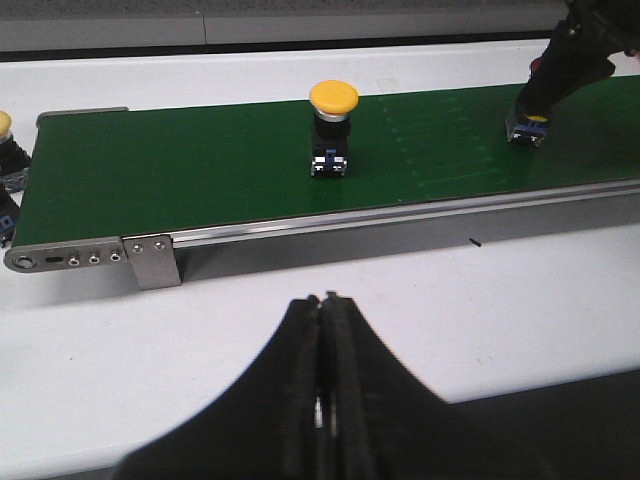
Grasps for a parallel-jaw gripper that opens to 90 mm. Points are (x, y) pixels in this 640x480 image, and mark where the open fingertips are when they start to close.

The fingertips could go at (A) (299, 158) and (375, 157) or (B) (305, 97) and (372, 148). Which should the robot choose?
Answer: B

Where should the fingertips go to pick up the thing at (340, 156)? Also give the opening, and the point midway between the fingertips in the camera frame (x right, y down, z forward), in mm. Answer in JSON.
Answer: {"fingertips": [[294, 126], [367, 121]], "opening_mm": 59, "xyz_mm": [9, -74, 387]}

